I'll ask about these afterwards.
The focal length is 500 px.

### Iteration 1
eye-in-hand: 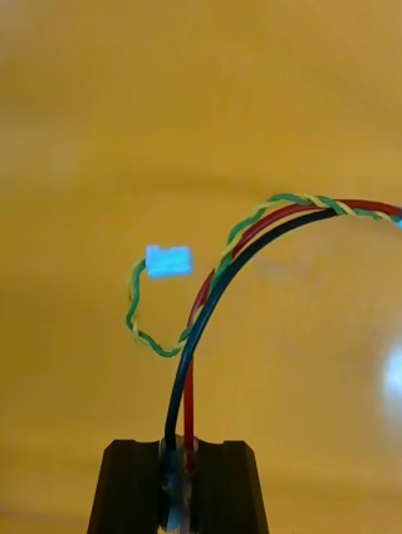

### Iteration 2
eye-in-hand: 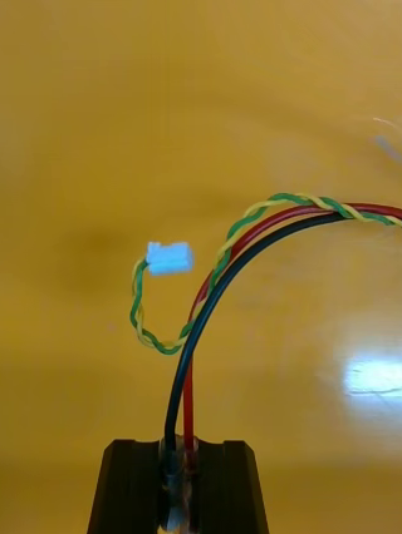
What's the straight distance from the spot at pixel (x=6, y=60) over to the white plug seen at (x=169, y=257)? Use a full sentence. The segment joining the spot at pixel (x=6, y=60) and the white plug seen at (x=169, y=257) has a length of 6.0 cm.
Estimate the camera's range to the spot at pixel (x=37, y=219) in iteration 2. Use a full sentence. The range from the camera to the spot at pixel (x=37, y=219) in iteration 2 is 12.1 cm.
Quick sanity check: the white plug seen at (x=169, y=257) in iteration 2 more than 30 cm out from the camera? no
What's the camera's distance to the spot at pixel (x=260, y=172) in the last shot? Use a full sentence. Looking through the camera, the spot at pixel (x=260, y=172) in the last shot is about 11.9 cm away.
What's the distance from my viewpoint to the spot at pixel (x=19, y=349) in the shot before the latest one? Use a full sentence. The depth of the spot at pixel (x=19, y=349) in the shot before the latest one is 19.5 cm.
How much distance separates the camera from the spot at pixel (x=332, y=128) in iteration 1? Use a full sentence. The spot at pixel (x=332, y=128) in iteration 1 has a depth from the camera of 14.6 cm.
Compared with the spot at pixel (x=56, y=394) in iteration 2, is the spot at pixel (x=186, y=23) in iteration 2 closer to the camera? yes
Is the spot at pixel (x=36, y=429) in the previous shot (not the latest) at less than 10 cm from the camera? no
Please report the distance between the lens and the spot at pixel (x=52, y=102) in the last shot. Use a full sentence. Along the camera's viewing axis, the spot at pixel (x=52, y=102) in the last shot is 10.9 cm out.
